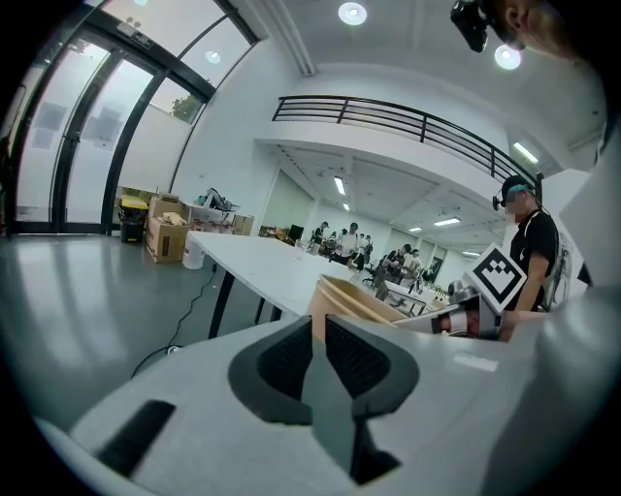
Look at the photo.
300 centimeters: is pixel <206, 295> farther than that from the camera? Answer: Nope
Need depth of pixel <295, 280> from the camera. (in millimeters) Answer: 521
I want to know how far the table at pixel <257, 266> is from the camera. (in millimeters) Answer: 511
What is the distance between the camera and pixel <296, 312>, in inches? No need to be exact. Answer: 13
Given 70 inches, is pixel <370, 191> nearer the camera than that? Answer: Nope
